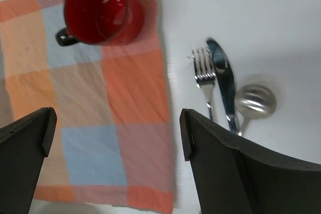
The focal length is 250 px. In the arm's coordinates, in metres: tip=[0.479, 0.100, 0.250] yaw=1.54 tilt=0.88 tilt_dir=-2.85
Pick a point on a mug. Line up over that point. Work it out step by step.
Mug: at (102, 12)
Going straight down, the gripper lands at: (178, 89)
Gap right in the image: about -0.115 m
Gap up in the image: about 0.118 m
Image right, in the arm's axes = (cos(yaw), sin(yaw)) = (cos(1.54), sin(1.54)) = (0.031, 1.000)
Image up, in the arm's axes = (-sin(yaw), cos(yaw)) = (-1.000, 0.031)
Move = gap right * image right + gap up * image up = -0.115 * (0.031, 1.000) + 0.118 * (-1.000, 0.031) = (-0.122, -0.111) m
New position = tip + move = (0.479, 0.100) + (-0.122, -0.111) = (0.357, -0.011) m
Distance to move = sqrt((-0.122)^2 + (-0.111)^2) = 0.165 m
Lined up already (within 0.02 m)? 0.165 >= 0.02, so no
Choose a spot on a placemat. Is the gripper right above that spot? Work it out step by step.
Placemat: at (46, 78)
Going straight down, the gripper lands at: (178, 89)
Gap right in the image: about -0.225 m
Gap up in the image: about 0.013 m
Image right, in the arm's axes = (cos(yaw), sin(yaw)) = (cos(1.54), sin(1.54)) = (0.031, 1.000)
Image up, in the arm's axes = (-sin(yaw), cos(yaw)) = (-1.000, 0.031)
Move = gap right * image right + gap up * image up = -0.225 * (0.031, 1.000) + 0.013 * (-1.000, 0.031) = (-0.020, -0.225) m
New position = tip + move = (0.479, 0.100) + (-0.020, -0.225) = (0.459, -0.125) m
Distance to move = sqrt((-0.020)^2 + (-0.225)^2) = 0.226 m
Lined up (within 0.02 m)? 0.226 >= 0.02, so no
